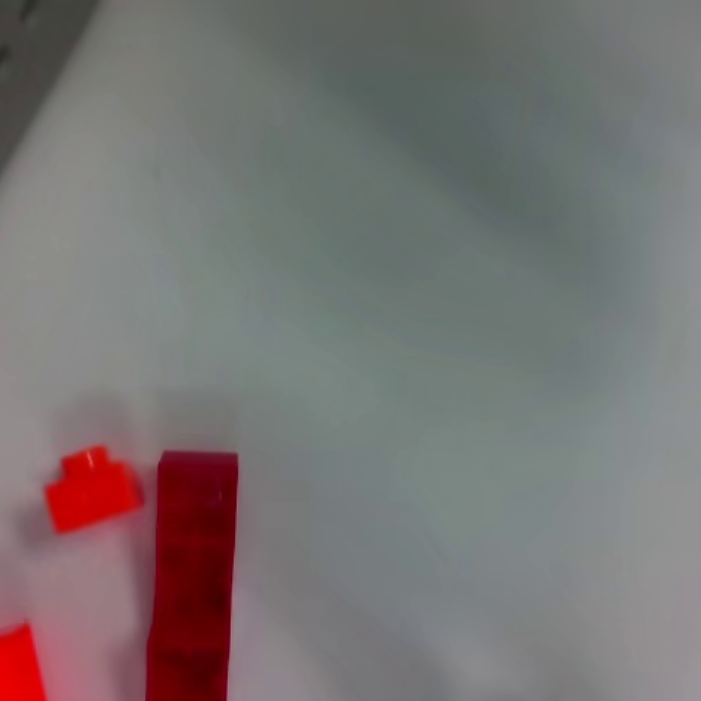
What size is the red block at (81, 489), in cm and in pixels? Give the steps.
Actual size: about 1.7 cm
Edges: (47, 501), (132, 472)
Size in the image = sqrt((132 - 47)^2 + (501 - 472)^2) = 90 px
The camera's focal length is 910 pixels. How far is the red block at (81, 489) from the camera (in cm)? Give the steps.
Depth = focal length * actual size / size in the image = 910 * 1.7 / 90 = 17.2 cm
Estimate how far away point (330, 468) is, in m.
0.188
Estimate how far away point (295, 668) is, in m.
0.184
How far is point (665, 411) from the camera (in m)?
0.193
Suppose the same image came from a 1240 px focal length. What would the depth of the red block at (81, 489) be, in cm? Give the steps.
Depth = focal length * actual size / size in the image = 1240 * 1.7 / 90 = 23.4 cm
